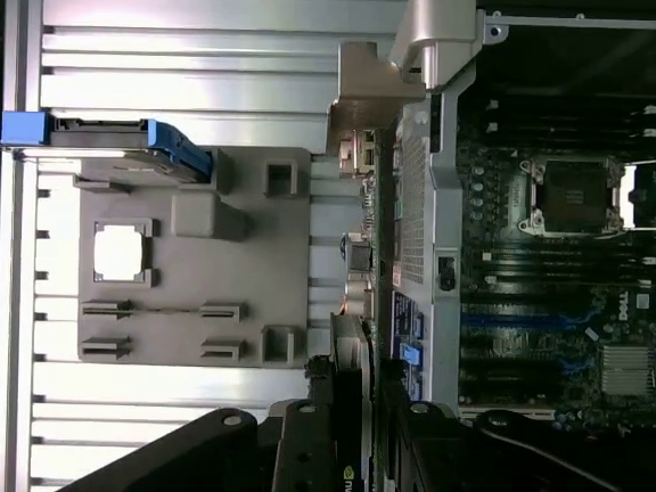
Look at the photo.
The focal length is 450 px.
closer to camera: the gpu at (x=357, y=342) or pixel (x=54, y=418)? the gpu at (x=357, y=342)
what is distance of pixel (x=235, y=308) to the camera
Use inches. 15.7 in
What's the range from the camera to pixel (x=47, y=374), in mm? 432 mm
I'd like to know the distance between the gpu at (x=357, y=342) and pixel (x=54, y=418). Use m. 0.420 m
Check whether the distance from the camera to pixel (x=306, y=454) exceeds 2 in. yes
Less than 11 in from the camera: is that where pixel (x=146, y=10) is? no
